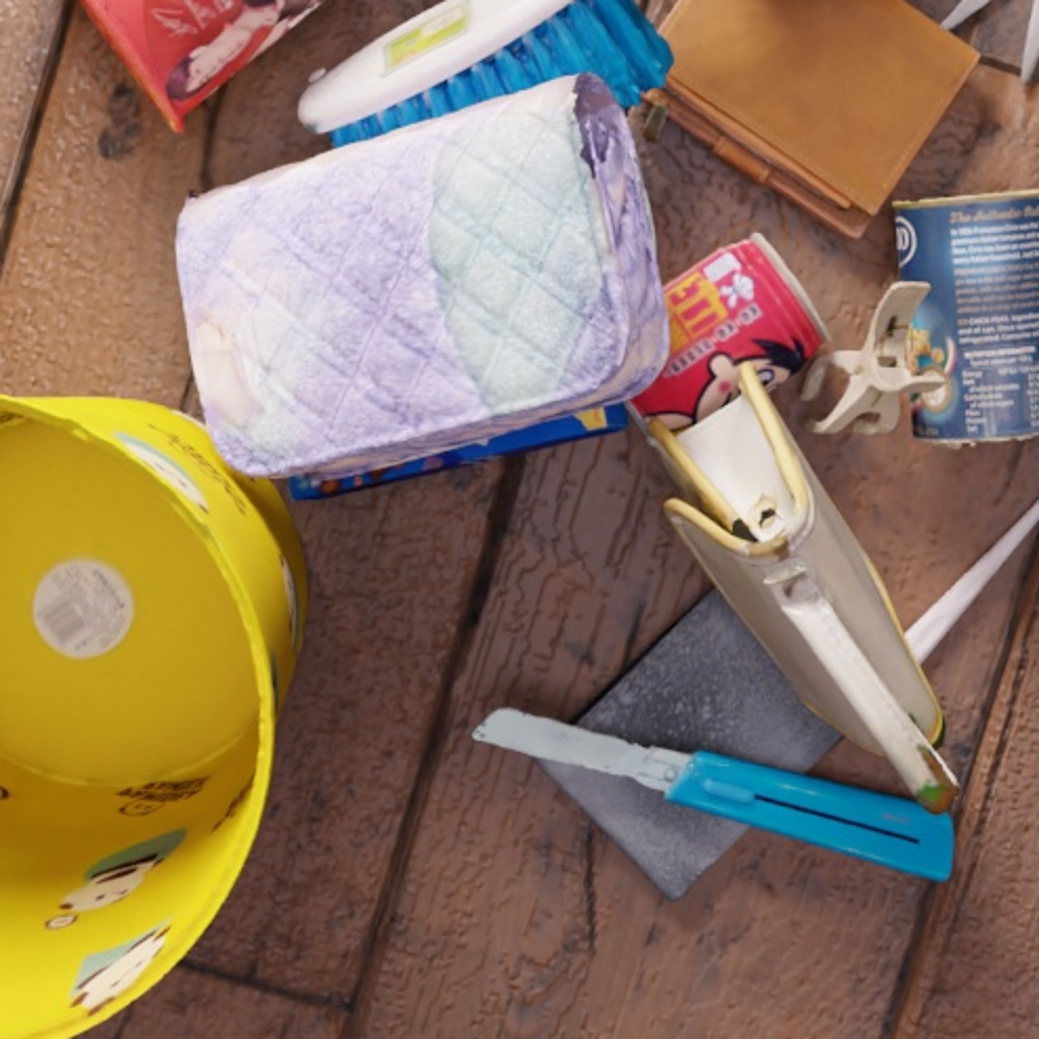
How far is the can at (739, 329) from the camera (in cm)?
86.7
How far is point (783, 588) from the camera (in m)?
0.773
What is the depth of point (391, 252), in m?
0.758
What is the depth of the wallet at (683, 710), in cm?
90.2
